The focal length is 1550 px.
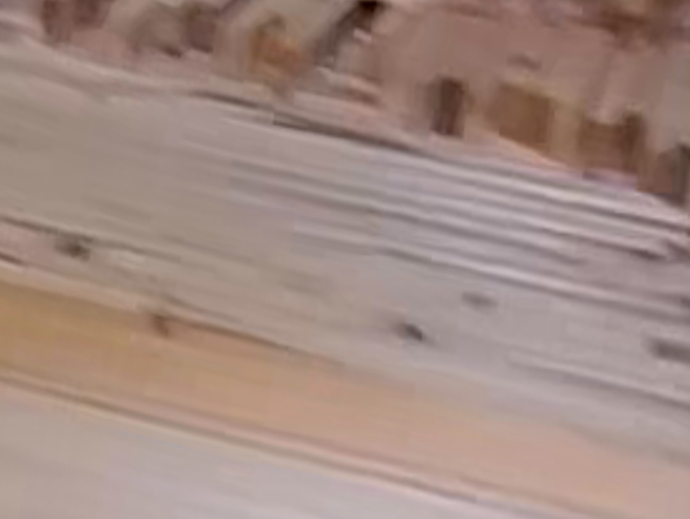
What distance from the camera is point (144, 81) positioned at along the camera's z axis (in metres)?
1.032

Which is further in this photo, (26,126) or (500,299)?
(26,126)

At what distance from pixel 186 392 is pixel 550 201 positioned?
0.896ft

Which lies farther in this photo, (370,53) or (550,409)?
(370,53)

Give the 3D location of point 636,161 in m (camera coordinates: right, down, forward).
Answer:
(0.182, -0.061, 0.973)

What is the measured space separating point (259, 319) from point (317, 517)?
0.120 metres

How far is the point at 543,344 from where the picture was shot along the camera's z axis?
823 mm

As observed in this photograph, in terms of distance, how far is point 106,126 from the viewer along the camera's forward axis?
3.243 feet

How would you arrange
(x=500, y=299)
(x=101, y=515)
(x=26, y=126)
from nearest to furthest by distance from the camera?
(x=101, y=515), (x=500, y=299), (x=26, y=126)

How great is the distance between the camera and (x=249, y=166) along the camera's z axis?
3.116 ft

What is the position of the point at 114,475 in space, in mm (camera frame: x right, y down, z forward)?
(-115, 107, 763)

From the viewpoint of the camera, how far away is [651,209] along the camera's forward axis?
93.8 cm

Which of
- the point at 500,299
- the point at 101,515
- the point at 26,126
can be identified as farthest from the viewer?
the point at 26,126

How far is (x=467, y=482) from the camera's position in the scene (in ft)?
2.534

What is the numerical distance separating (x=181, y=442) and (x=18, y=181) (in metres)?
0.217

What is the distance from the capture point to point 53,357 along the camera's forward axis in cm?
80.5

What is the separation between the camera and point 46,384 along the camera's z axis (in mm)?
803

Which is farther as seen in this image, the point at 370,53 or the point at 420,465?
the point at 370,53

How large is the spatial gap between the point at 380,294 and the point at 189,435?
133mm

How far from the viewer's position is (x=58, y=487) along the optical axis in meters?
0.756

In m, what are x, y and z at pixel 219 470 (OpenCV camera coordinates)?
(-0.063, 0.105, 0.769)

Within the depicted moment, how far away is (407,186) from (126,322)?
21.3 centimetres

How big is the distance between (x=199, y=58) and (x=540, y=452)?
410 mm
